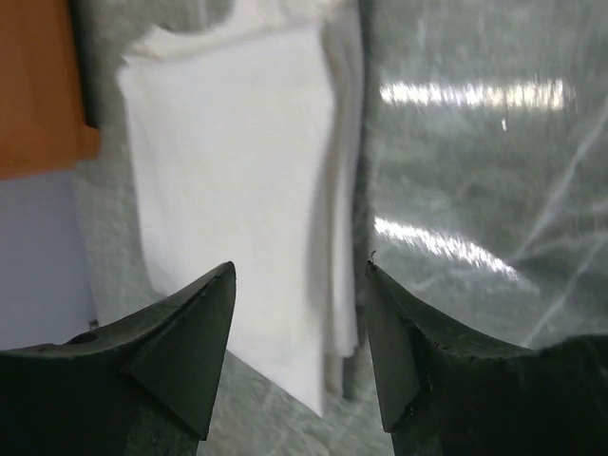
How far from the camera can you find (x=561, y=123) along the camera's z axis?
0.132 meters

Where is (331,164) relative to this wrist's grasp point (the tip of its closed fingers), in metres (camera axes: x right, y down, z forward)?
(0.016, -0.051, 0.048)

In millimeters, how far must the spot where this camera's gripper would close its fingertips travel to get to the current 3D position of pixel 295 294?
72

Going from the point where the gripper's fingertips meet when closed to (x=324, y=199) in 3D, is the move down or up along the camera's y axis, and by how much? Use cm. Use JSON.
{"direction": "up", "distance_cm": 3.3}

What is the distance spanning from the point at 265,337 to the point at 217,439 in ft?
0.830

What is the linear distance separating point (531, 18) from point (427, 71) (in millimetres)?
42

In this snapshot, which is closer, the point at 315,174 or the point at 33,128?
the point at 315,174

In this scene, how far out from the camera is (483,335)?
80 mm

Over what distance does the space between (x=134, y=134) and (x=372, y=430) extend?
315 millimetres

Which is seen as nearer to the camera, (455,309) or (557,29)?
(557,29)

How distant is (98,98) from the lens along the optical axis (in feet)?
1.503

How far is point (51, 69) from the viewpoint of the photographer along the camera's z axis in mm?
421

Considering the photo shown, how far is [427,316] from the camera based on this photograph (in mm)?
91

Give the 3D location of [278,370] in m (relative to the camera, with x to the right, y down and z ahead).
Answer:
(-0.022, 0.096, 0.250)

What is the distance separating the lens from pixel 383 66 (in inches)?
6.96

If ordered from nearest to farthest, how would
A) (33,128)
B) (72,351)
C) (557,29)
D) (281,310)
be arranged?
(72,351), (557,29), (281,310), (33,128)

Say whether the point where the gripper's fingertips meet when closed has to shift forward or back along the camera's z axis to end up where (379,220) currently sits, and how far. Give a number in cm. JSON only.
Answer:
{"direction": "forward", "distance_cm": 4.8}

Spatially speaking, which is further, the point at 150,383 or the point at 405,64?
the point at 405,64

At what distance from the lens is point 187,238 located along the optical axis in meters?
0.304

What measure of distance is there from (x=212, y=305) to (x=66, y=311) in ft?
2.558

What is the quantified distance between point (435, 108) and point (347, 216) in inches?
2.83

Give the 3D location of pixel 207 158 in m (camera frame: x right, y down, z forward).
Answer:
(-0.072, -0.047, 0.258)

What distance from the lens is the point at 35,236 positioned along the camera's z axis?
2.173ft

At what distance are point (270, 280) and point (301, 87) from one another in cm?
11.5

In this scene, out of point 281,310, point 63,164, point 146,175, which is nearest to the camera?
point 281,310

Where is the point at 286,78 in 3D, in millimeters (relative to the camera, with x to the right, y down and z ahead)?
(-13, -76, 190)

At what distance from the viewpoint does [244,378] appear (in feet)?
1.119
